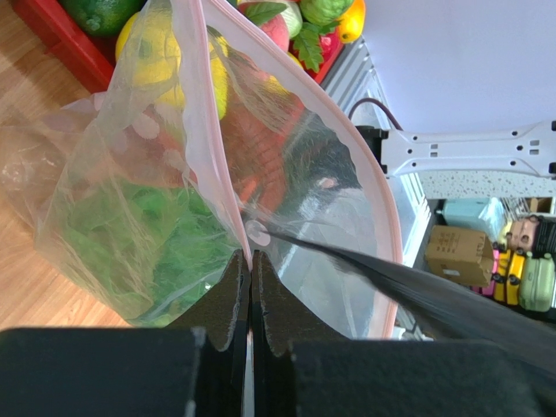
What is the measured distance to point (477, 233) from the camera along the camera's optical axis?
3349 millimetres

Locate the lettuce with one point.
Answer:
[147,238]

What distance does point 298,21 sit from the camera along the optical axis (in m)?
0.446

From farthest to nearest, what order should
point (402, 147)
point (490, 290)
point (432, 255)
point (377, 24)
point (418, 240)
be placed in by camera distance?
point (490, 290), point (432, 255), point (418, 240), point (377, 24), point (402, 147)

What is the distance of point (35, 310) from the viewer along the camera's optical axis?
0.336 m

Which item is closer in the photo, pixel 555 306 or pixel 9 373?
pixel 9 373

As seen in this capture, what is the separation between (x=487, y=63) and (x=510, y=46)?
0.147ft

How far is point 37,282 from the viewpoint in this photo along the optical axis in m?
0.337

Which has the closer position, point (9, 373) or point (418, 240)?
point (9, 373)

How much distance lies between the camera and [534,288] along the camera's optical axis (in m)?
3.505

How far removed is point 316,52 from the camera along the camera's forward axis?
0.494 metres

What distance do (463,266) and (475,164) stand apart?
3221 millimetres

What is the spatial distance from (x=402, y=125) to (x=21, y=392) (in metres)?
0.949

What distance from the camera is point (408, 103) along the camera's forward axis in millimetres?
850

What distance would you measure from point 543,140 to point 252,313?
1.550ft

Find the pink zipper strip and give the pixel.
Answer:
(207, 130)

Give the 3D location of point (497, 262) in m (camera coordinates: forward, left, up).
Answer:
(3.704, -2.088, -0.512)

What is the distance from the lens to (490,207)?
334.5 centimetres

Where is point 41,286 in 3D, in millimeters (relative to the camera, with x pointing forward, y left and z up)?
(340, 225, -74)
